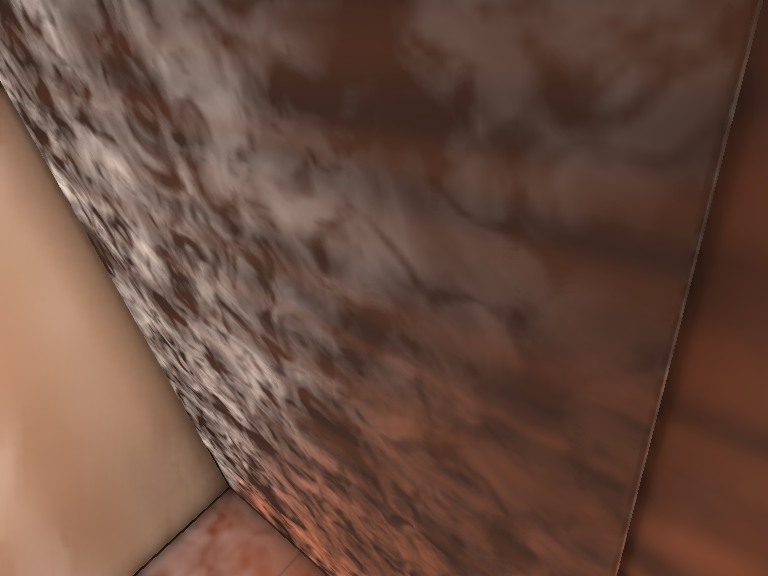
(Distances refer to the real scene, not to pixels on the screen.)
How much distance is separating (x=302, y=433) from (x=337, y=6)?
1.001 ft

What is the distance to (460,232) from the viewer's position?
0.172m

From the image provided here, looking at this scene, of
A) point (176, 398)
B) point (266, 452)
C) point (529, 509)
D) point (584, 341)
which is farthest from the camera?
point (176, 398)

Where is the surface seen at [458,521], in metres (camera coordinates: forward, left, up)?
(0.297, -0.041, -0.127)

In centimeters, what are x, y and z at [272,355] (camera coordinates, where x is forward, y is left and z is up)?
(34.6, 7.1, -4.3)

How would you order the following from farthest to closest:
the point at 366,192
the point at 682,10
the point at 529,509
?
1. the point at 529,509
2. the point at 366,192
3. the point at 682,10

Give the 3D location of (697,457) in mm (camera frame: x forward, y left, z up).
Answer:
(166, -95, -51)

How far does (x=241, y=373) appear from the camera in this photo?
411 millimetres

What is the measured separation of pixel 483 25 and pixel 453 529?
0.267 metres

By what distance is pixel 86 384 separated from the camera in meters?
0.548

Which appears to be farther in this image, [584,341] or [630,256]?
[584,341]

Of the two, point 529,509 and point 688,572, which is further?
point 529,509

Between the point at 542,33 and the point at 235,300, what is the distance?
25.7 centimetres

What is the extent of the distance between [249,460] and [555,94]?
20.39 inches

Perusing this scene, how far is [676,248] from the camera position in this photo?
0.128 meters

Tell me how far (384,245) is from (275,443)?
307 millimetres

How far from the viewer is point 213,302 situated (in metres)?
0.365

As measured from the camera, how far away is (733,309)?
0.132 meters

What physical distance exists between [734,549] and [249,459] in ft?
1.524

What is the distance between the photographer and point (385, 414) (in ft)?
0.929

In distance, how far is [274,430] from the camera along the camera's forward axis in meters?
0.437

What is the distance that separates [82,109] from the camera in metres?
0.329

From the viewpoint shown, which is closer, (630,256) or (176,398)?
(630,256)
